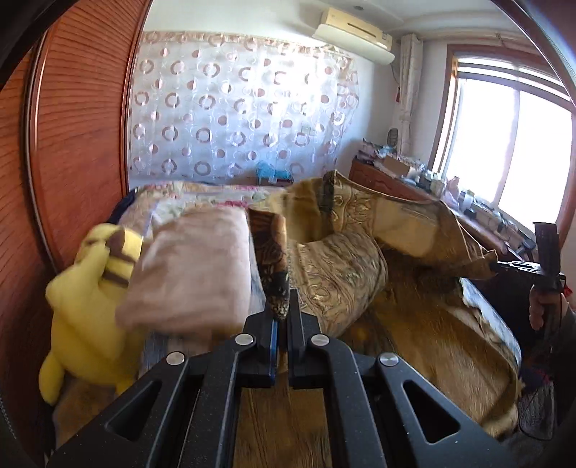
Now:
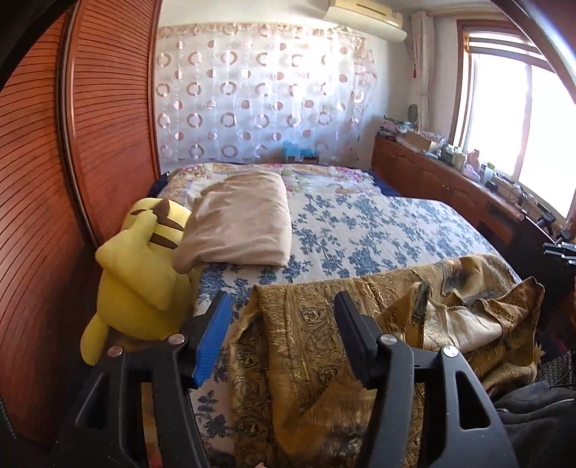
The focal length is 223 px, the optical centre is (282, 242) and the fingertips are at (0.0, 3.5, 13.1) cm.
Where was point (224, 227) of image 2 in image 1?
[170, 284]
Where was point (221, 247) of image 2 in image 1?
[164, 313]
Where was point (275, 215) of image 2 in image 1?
[231, 271]
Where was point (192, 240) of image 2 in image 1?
[133, 299]
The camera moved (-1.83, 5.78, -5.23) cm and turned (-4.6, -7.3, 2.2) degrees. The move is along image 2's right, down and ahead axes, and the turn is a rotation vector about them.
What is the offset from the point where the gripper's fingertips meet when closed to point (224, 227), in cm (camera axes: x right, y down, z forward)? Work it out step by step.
Match in image 1: (170, 284)
Lens distortion: too large to triangulate
Depth ~ 31.3 cm
Right of the camera ~ -8.3 cm
Down from the camera ~ -2.1 cm
Offset = (right, down, depth) - fingertips = (-8.3, -2.1, 31.3) - (0.0, 3.5, 13.1) = (-8.3, -5.6, 18.2) cm
Between the fingers? no
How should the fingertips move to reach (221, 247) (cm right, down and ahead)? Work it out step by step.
Match in image 1: (164, 313)
Lens distortion: too large to triangulate
Depth ~ 28.3 cm
Right of the camera ~ -7.9 cm
Down from the camera ~ 0.6 cm
Offset = (right, down, depth) - fingertips = (-7.9, 0.6, 28.3) - (0.0, 3.5, 13.1) = (-7.9, -2.9, 15.2) cm
Between the fingers? no
